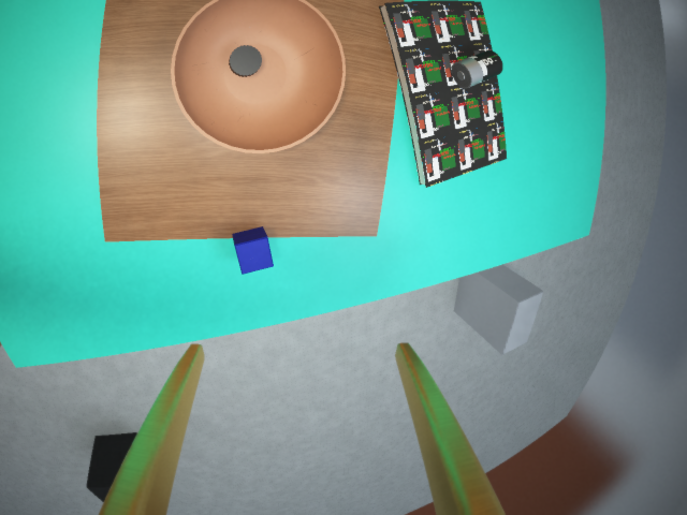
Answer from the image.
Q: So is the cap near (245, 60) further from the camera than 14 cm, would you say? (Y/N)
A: Y.
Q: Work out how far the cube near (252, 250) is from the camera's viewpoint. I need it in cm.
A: Roughly 31.6 cm.
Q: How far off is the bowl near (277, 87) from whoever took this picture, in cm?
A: It's roughly 28.8 cm from the lens.
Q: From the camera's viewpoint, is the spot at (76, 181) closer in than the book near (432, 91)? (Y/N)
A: Y.
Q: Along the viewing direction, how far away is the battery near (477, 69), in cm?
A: Somewhere near 31.1 cm.
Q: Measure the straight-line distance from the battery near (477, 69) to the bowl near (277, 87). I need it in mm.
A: Straight line: 223 mm.
